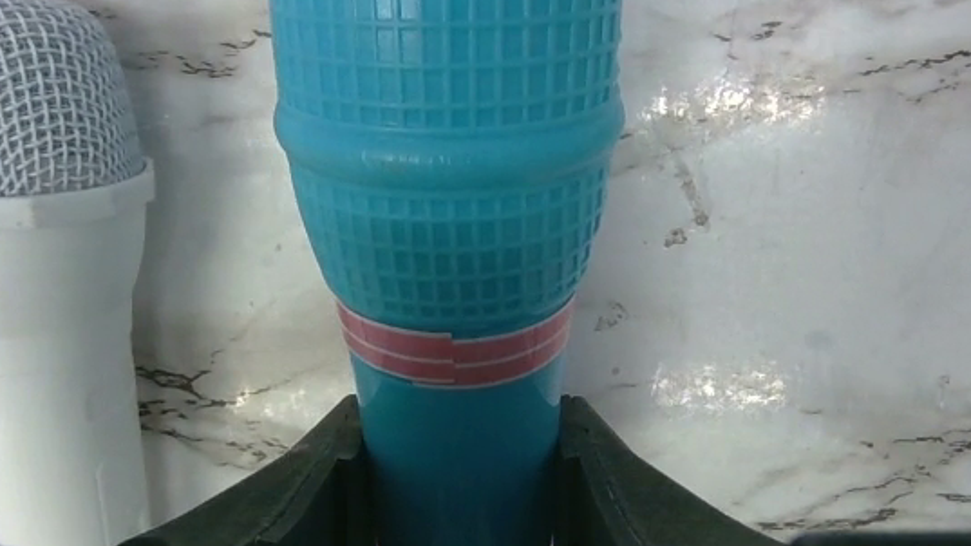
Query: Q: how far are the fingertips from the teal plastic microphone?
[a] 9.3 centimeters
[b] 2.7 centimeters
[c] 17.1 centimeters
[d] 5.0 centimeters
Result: [a] 9.3 centimeters
